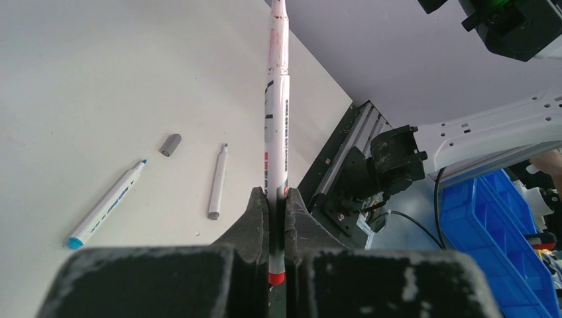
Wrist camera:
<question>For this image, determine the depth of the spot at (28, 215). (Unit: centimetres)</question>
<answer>Roughly 24.4 cm</answer>
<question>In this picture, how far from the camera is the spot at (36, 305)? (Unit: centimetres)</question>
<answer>Roughly 22.3 cm</answer>
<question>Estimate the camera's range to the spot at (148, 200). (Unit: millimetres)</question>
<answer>Roughly 309 mm</answer>
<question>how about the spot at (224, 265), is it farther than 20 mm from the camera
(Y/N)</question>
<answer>Y</answer>
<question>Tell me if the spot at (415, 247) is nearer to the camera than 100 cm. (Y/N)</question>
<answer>Y</answer>
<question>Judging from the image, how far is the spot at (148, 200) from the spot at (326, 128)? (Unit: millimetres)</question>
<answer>Roughly 380 mm</answer>
